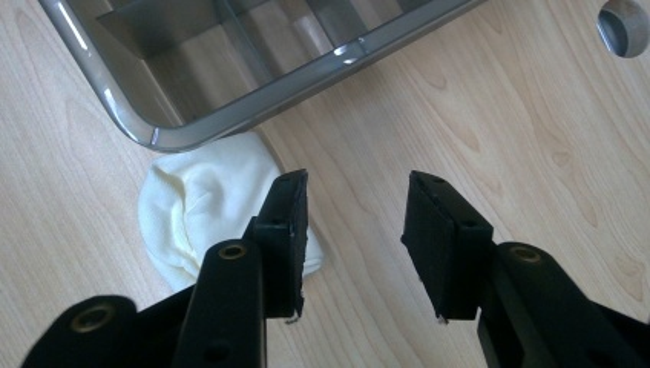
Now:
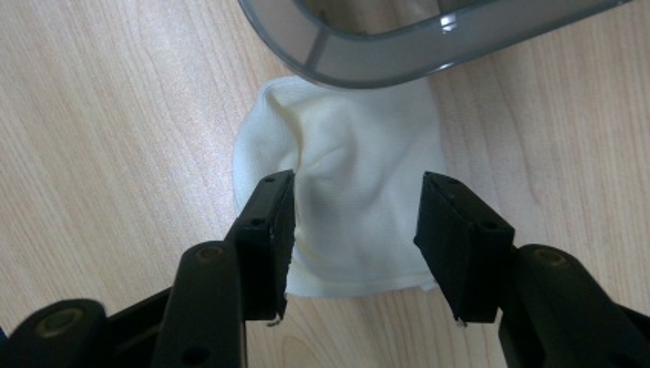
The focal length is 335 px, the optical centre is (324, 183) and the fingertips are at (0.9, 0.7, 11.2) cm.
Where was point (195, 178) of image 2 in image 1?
[118, 238]
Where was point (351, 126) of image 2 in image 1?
[216, 179]
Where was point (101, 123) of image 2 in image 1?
[43, 211]
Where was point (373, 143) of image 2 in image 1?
[234, 188]
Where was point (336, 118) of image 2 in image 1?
[204, 175]
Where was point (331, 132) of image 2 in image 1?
[201, 184]
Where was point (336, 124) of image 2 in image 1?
[204, 179]
